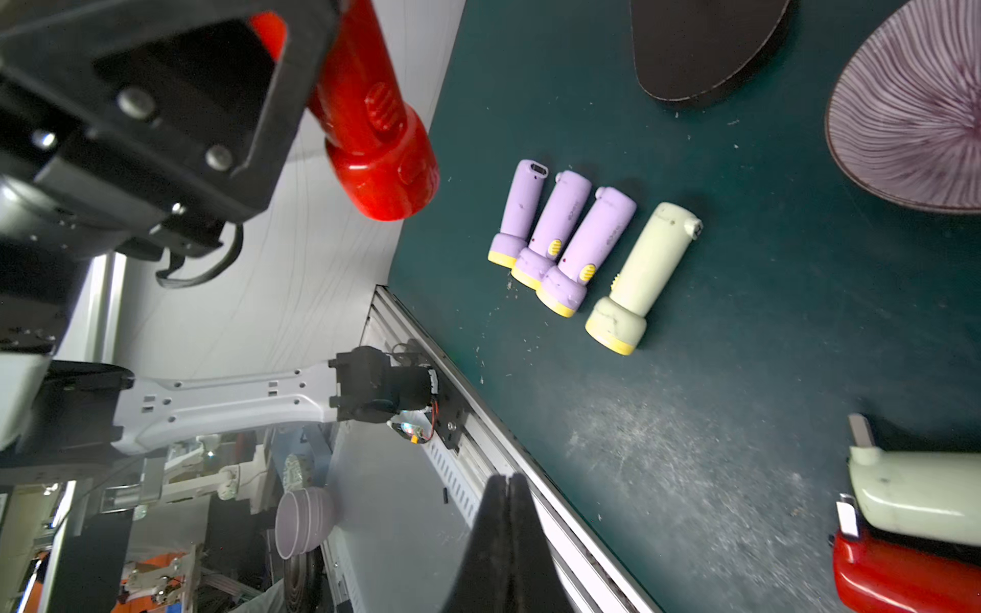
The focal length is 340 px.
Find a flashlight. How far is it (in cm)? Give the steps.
Position in the image: (614, 324)
Endpoints: (624, 266), (663, 287)
Apparent span = sqrt((663 - 624)**2 + (287 - 266)**2) = 44 px
True span ~ 3.5 cm
Depth = focal length * true span / apparent span = 340 * 3.5 / 44 = 27.0 cm
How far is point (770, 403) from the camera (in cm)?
24.0
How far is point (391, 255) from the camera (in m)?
0.730
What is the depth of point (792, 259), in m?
0.242
